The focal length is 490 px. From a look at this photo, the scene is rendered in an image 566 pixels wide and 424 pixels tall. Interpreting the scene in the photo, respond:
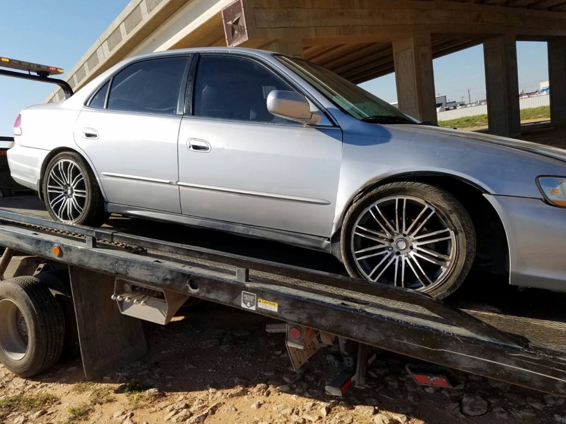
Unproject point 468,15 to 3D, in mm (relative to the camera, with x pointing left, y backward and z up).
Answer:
(-5886, -15582, 6231)

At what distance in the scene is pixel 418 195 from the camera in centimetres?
261

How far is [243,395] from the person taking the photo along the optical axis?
3407mm

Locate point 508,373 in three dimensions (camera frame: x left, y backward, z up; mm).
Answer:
(-958, -2079, -688)

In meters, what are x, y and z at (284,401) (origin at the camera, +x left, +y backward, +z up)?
(-0.01, -3.28, -1.27)

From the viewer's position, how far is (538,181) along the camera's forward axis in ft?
7.74

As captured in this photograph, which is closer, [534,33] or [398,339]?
[398,339]

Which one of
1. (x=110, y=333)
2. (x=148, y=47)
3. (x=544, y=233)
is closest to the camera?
(x=544, y=233)

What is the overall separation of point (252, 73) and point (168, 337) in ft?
8.54

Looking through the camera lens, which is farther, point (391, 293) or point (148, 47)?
point (148, 47)

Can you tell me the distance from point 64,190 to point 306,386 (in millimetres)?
2461

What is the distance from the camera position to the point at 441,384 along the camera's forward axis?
2860mm

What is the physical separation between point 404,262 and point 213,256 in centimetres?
110

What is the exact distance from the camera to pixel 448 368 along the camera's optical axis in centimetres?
331

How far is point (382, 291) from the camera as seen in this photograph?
2416 mm

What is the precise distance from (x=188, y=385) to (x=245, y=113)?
2.05 meters

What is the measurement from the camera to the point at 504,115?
56.5 ft

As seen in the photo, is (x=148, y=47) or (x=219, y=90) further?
(x=148, y=47)

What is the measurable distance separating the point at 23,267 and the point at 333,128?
308 centimetres

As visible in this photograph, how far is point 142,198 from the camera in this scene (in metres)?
3.59

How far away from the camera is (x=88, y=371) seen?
3.76 meters

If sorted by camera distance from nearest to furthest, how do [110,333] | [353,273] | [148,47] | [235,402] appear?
[353,273] < [235,402] < [110,333] < [148,47]

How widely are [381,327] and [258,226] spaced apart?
1.10 metres
